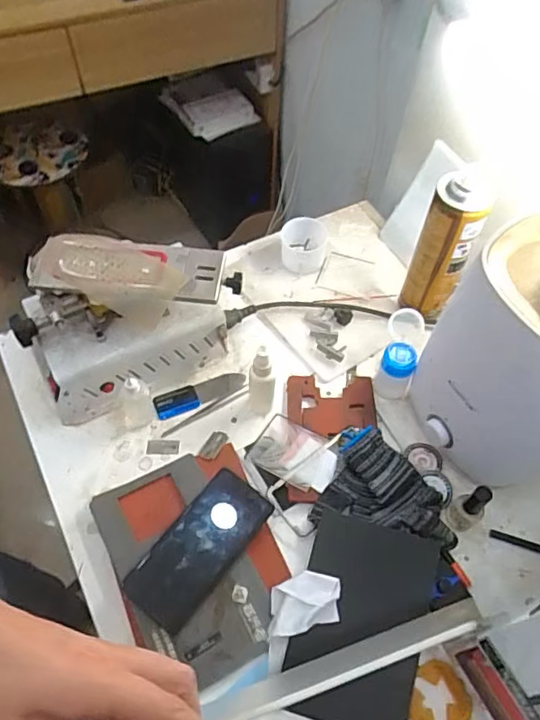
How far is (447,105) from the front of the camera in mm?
1066

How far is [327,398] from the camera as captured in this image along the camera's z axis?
691 mm

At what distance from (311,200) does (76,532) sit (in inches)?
44.96

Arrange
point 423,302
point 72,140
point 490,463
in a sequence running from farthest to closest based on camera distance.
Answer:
point 72,140 → point 423,302 → point 490,463

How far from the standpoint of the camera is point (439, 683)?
0.52 meters

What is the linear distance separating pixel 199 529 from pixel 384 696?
241 mm

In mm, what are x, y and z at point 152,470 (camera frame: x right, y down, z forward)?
(-136, 129, 634)

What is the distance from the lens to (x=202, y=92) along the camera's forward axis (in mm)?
1481

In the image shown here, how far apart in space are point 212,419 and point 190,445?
0.04m

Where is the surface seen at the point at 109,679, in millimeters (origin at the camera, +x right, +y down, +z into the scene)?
(-70, 140, 234)

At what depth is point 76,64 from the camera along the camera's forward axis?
1189 millimetres

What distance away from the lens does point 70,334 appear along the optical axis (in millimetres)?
640

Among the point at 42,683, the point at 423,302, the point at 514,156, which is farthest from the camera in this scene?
the point at 514,156

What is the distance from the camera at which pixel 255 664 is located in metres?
0.52

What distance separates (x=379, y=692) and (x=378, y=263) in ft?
1.80

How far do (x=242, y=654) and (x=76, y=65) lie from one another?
1187 mm

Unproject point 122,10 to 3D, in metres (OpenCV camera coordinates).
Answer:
(-0.284, -0.671, 1.098)

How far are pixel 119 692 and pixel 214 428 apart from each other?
0.44 m

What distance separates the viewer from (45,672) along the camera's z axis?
22.5 centimetres

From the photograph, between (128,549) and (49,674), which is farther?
(128,549)

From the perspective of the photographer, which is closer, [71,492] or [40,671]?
[40,671]

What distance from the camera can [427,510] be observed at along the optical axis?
22.93 inches
